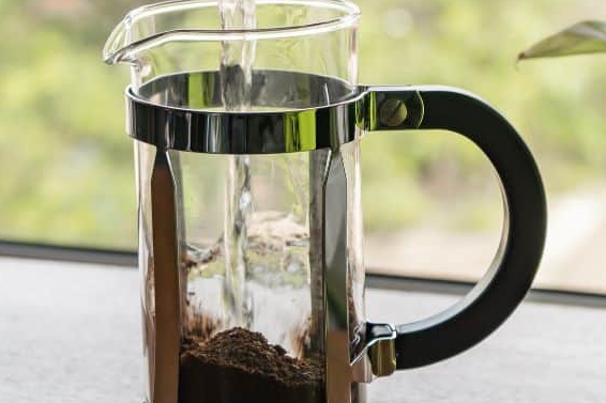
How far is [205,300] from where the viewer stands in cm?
64

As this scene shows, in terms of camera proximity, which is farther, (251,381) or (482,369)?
(482,369)

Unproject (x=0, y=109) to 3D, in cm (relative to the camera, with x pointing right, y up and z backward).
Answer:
(-73, 22, -335)

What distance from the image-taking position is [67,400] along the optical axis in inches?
29.1

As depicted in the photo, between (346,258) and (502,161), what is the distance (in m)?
0.09

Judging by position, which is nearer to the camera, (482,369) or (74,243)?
(482,369)

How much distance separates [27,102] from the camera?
10.9 feet

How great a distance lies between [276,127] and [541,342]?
1.00 feet

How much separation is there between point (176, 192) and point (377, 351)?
12 cm

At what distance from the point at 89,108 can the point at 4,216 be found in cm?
35

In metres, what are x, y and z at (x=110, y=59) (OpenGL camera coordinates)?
(-0.08, 0.06, -0.61)

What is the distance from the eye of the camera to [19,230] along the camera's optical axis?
330 cm

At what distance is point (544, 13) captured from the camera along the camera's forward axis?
10.5 ft

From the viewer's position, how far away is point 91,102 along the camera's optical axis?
328 cm

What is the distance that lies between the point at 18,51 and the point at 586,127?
1355mm

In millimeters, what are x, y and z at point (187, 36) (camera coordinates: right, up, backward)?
(-51, 72, -612)

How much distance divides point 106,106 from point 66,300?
7.96 feet

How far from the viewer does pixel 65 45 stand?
3.37m

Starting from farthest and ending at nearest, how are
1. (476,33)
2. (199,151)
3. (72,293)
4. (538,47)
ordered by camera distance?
(476,33)
(72,293)
(538,47)
(199,151)

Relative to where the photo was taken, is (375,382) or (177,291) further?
(375,382)

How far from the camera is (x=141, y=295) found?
2.12 ft

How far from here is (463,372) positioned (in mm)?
788

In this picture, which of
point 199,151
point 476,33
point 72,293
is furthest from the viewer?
point 476,33
